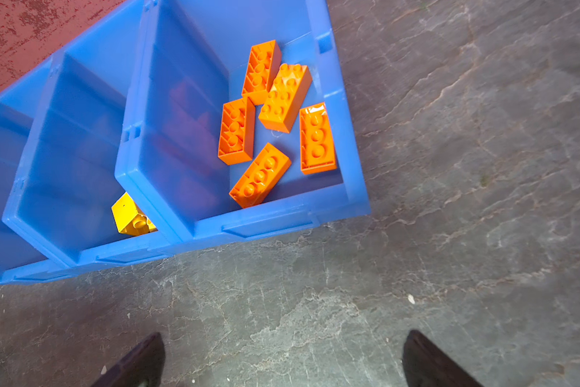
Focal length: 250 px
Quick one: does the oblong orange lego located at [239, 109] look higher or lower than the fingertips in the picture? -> Higher
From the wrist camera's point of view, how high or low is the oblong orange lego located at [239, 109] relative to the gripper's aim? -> Up 2.2 inches
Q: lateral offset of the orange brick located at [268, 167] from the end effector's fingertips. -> Left 0.4 inches
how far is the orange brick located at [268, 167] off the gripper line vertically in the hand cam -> Up 0.4 inches
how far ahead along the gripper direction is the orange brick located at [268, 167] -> 6.9 inches
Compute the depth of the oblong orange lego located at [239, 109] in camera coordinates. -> 10.6 inches
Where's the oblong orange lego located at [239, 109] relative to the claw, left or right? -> Left
